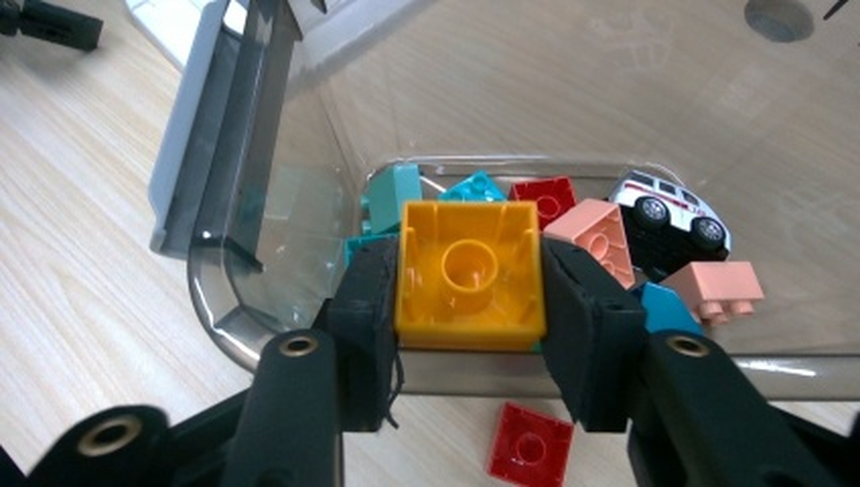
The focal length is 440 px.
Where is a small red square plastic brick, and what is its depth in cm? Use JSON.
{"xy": [532, 439], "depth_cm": 19.8}
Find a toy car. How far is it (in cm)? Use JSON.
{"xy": [676, 230], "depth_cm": 20.9}
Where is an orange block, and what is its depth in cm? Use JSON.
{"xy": [589, 228], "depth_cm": 20.7}
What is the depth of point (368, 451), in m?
0.212
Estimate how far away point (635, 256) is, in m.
0.226
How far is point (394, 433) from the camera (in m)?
0.216
